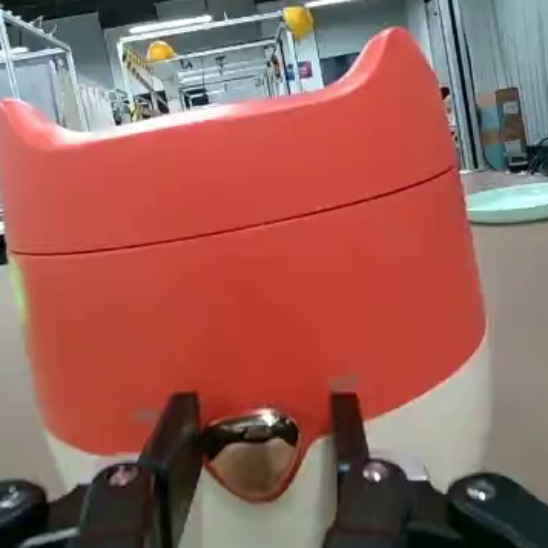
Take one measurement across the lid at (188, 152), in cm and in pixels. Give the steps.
Actual size ≈ 14.8 cm
Opposite edges: (2, 186), (443, 106)
Size in pixels = √((443 - 2)² + (186 - 106)²) = 448 px
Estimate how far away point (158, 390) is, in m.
0.176
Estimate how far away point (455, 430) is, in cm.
20.2
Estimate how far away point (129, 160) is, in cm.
16.4
